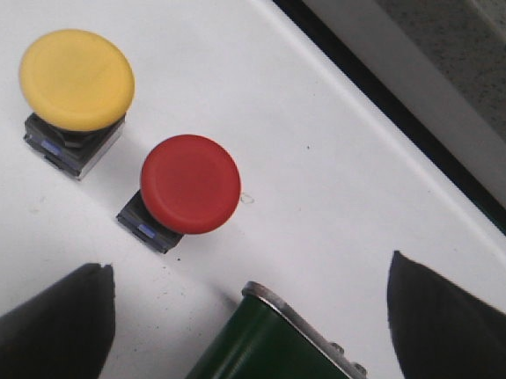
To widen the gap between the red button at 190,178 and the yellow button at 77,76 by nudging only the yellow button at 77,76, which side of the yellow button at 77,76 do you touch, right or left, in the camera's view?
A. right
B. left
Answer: A
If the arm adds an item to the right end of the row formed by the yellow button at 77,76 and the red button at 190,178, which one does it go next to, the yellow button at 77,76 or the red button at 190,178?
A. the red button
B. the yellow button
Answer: A
